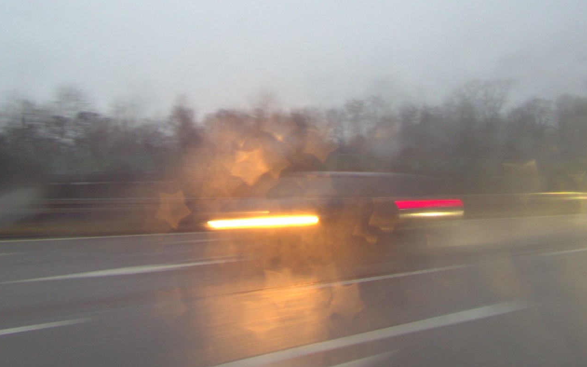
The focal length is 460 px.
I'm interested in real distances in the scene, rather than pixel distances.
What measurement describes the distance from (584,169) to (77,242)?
20407 millimetres

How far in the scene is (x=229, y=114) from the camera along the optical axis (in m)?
40.5

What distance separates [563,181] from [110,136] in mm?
34089

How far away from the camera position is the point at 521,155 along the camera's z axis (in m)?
18.1

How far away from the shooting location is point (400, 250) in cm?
849

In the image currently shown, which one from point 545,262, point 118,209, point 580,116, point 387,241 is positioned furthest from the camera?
point 580,116

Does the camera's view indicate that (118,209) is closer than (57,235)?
No

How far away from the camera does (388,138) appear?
4120 cm

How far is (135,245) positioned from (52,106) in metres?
33.8

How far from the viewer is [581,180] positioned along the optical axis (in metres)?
20.8

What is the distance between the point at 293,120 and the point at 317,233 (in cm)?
3364

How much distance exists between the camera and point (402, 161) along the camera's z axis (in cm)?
1497

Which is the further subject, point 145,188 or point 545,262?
point 145,188

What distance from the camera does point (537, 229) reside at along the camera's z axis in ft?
39.6

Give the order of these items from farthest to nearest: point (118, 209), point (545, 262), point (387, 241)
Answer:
1. point (118, 209)
2. point (387, 241)
3. point (545, 262)

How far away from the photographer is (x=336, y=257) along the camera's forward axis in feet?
25.3

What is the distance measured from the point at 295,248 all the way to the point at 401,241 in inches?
84.2

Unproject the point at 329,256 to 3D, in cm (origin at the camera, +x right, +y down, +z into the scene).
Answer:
(57, 115, 767)

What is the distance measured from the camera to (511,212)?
630 inches

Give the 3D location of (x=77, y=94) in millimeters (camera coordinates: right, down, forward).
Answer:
(-19014, -7515, 38224)

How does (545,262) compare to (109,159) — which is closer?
(545,262)

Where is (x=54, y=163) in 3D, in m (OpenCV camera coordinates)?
(-20.41, -1.58, 37.11)

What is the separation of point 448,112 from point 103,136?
96.3 ft
